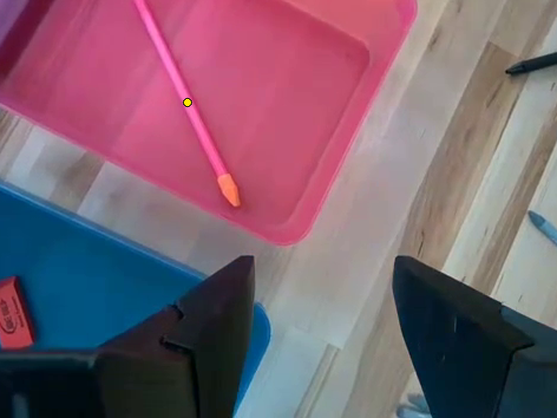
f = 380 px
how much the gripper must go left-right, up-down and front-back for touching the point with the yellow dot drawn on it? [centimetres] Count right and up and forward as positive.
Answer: [-9.4, +3.3, +20.2]
